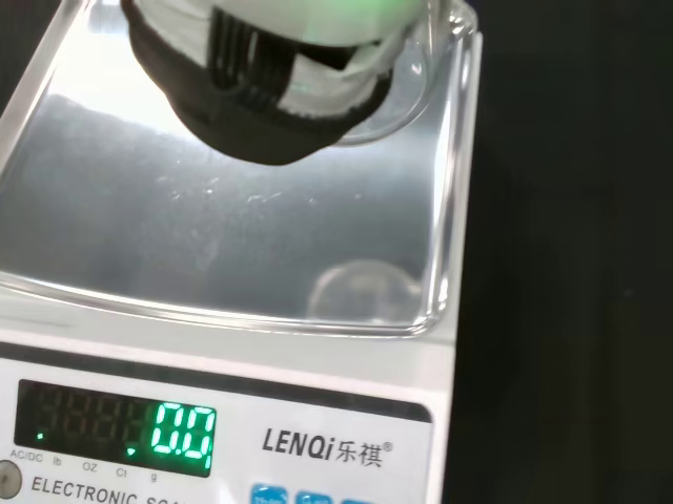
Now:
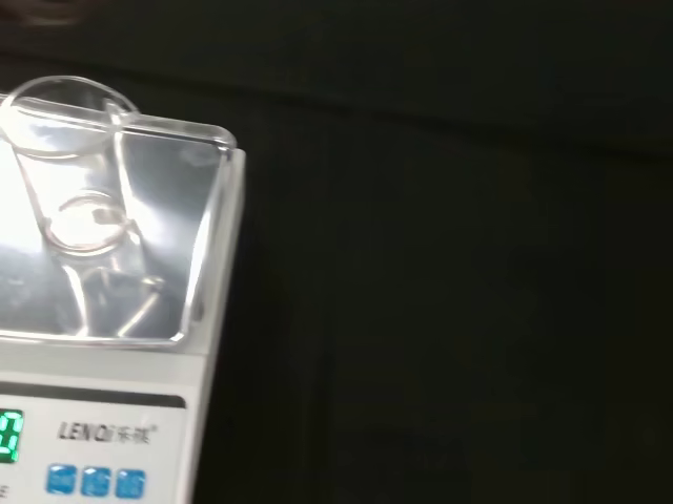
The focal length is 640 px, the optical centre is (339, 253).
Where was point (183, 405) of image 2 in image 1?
[428, 419]
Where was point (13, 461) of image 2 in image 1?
[205, 472]
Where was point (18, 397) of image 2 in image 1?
[210, 391]
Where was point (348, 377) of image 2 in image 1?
[642, 369]
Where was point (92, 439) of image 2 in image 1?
[305, 454]
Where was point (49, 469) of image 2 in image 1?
[252, 490]
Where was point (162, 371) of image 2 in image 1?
[396, 366]
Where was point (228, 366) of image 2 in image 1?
[468, 344]
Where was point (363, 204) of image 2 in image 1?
[657, 110]
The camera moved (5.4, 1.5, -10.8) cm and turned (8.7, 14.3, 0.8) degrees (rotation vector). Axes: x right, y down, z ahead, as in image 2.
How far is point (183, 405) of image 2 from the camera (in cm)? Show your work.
In image 1: (428, 419)
Lens distortion: small
Corrected for the turn = (428, 419) rotated by (-8.7, -14.3, -0.8) degrees = (271, 527)
Shift in y = 527 − 405 = 122 px
Pixels from centre = 527 − 253 = 274 px
Depth = (focal length × move down − pixels from centre × move ahead) ÷ shift = (640 × 1.5 − 274 × (-10.8)) ÷ 122 = (960 − (-2959.2)) ÷ 122 = 3919.2 ÷ 122 = 32.1 cm
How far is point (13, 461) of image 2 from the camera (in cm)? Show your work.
In image 1: (205, 472)
Lens distortion: small
Corrected for the turn = (205, 472) rotated by (-8.7, -14.3, -0.8) degrees = (12, 619)
Shift in y = 619 − 461 = 158 px
Pixels from centre = 619 − 253 = 366 px
Depth = (focal length × move down − pixels from centre × move ahead) ÷ shift = (640 × 1.5 − 366 × (-10.8)) ÷ 158 = (960 − (-3952.8)) ÷ 158 = 4912.8 ÷ 158 = 31.1 cm
